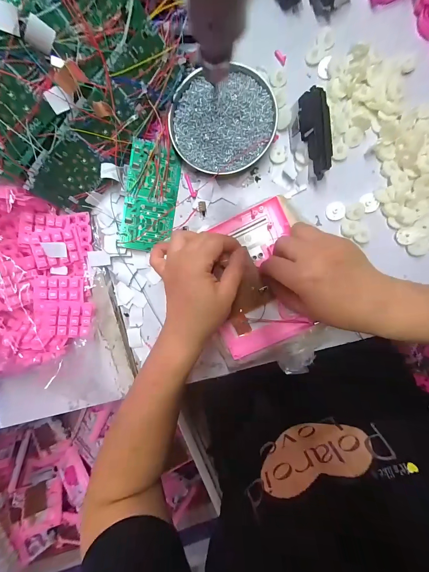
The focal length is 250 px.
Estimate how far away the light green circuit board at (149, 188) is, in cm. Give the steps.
Opposite edges: (158, 144), (141, 250)
Actual size ≈ 14.9 cm
Size in pixels = sqrt((158 - 141)^2 + (250 - 144)^2) = 107 px
Depth = focal length * actual size / size in pixels = 250 * 14.9 / 107 = 34.8 cm
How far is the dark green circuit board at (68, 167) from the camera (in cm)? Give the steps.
Opposite edges: (86, 143), (34, 194)
Actual size ≈ 9.2 cm
Size in pixels = sqrt((86 - 34)^2 + (194 - 143)^2) = 73 px
Depth = focal length * actual size / size in pixels = 250 * 9.2 / 73 = 31.5 cm
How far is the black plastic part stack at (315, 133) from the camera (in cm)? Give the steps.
Opposite edges: (312, 86), (319, 180)
Actual size ≈ 11.9 cm
Size in pixels = sqrt((319 - 312)^2 + (180 - 86)^2) = 94 px
Depth = focal length * actual size / size in pixels = 250 * 11.9 / 94 = 31.6 cm
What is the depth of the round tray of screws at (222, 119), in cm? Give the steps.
Opposite edges: (230, 63), (229, 175)
Actual size ≈ 14.6 cm
Size in pixels = sqrt((230 - 229)^2 + (175 - 63)^2) = 112 px
Depth = focal length * actual size / size in pixels = 250 * 14.6 / 112 = 32.6 cm
